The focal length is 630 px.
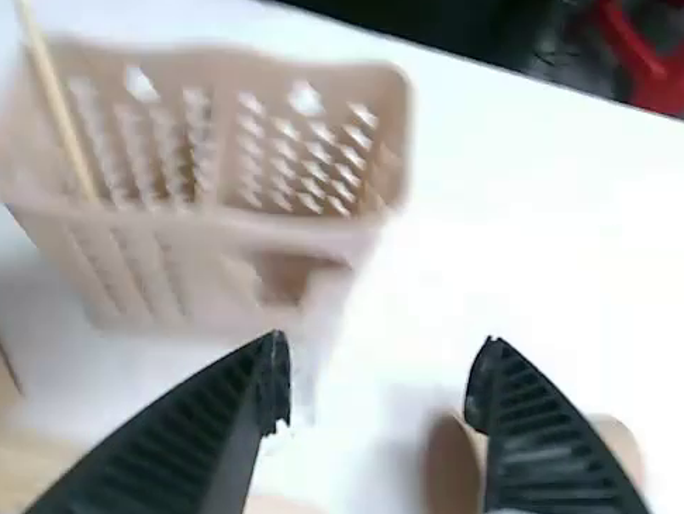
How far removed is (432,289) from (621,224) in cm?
13.3

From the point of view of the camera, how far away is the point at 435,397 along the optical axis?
0.349m

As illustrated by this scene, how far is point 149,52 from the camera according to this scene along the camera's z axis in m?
0.250

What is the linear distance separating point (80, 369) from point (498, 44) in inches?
23.69

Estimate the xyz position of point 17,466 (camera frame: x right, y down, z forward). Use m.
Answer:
(-0.159, 0.103, 0.309)

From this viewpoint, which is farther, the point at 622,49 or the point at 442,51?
the point at 622,49

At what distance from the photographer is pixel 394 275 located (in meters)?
0.375

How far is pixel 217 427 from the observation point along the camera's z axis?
0.100 m

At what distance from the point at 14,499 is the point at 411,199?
0.270 m

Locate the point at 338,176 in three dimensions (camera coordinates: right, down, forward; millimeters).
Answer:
(-2, -40, 314)

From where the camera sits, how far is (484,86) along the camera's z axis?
44.0cm

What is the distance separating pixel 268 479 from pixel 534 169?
0.829 feet

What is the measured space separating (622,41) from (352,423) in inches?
46.92

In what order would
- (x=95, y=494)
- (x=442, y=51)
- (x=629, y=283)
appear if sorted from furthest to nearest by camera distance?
(x=442, y=51) → (x=629, y=283) → (x=95, y=494)

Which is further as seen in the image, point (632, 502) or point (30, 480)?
point (30, 480)

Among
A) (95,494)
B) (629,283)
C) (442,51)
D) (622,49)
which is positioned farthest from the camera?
(622,49)

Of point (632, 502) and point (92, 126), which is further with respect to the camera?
point (92, 126)

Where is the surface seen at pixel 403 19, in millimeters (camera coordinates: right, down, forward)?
(71, -275, 734)

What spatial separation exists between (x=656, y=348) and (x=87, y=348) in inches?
12.64

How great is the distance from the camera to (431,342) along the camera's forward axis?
36.1cm

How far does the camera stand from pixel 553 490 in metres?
0.087

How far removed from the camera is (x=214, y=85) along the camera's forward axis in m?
0.266

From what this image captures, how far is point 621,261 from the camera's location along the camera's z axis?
0.397 m
